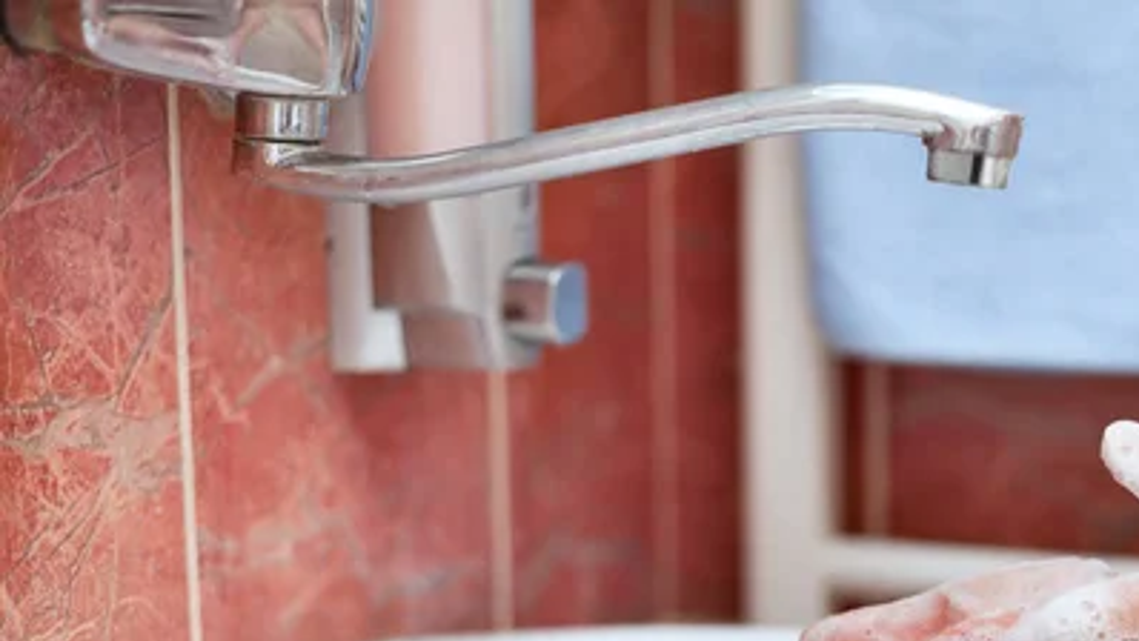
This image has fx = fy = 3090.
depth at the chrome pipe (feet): 2.9
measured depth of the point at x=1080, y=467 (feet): 4.2
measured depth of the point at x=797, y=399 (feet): 4.1
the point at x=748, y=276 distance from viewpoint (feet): 4.1
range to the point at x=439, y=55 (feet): 3.2
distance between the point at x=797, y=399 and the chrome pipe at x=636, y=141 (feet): 1.3
